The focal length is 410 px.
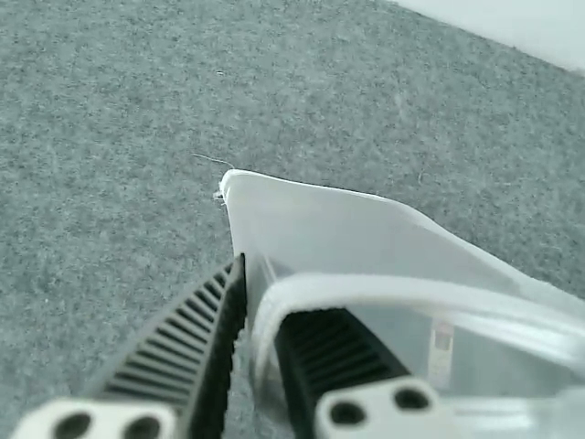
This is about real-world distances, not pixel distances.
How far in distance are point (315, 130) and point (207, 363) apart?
12.22 inches

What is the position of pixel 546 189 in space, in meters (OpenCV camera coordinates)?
(0.243, -0.032, 0.395)

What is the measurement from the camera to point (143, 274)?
0.29 m

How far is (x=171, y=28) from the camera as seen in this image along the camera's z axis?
383mm

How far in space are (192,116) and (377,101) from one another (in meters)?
0.18

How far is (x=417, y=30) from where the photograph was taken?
0.46 m

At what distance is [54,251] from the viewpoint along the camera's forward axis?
28.1cm

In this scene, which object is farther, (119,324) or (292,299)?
(119,324)

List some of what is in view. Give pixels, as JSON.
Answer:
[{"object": "pouch", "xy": [347, 230]}]

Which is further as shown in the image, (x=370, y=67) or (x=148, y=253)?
(x=370, y=67)

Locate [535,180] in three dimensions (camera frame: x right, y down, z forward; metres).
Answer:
(0.234, -0.041, 0.398)

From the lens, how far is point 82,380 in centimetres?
25.1

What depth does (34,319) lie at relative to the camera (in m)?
0.26

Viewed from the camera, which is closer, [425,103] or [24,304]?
[24,304]

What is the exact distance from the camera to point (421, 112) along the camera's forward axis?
0.41 metres

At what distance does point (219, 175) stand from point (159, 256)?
8.1 centimetres

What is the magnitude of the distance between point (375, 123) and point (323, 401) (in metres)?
0.35

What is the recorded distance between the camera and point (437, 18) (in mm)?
481
